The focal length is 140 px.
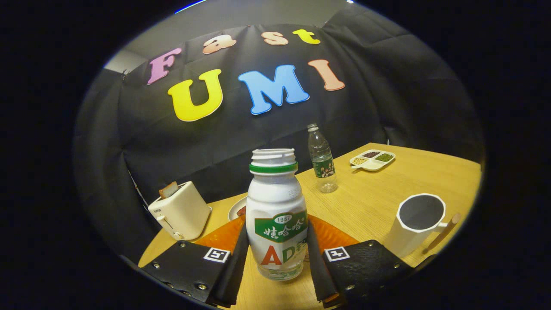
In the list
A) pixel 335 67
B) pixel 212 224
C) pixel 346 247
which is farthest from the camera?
pixel 335 67

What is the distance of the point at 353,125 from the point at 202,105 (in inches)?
34.77

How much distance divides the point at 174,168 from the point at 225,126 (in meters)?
0.376

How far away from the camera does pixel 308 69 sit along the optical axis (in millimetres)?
670

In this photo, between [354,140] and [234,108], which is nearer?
[234,108]

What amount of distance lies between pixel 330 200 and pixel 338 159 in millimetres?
388

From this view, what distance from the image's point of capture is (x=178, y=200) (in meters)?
0.296

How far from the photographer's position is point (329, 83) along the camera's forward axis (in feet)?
2.323

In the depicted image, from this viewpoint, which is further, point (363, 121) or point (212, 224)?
point (363, 121)

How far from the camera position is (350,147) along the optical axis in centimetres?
80.3

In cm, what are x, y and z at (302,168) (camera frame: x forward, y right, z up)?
(75.4, 13.0, -4.8)

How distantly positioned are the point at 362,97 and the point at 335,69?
0.288 m

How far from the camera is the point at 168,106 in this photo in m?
0.532

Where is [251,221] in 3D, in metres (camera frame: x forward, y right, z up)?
(0.099, -0.022, -0.055)

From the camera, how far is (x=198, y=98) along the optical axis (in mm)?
576

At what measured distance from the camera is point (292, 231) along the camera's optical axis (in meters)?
0.096

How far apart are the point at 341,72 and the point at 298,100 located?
0.444 metres

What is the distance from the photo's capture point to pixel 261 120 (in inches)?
26.37

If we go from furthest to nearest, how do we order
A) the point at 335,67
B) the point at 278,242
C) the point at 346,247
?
the point at 335,67 > the point at 278,242 > the point at 346,247

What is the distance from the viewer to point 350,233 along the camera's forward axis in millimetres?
208

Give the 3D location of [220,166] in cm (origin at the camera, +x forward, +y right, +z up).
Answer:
(65.3, -28.6, -3.6)

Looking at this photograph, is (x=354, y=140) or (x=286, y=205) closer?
(x=286, y=205)

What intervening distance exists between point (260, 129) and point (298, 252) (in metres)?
0.641
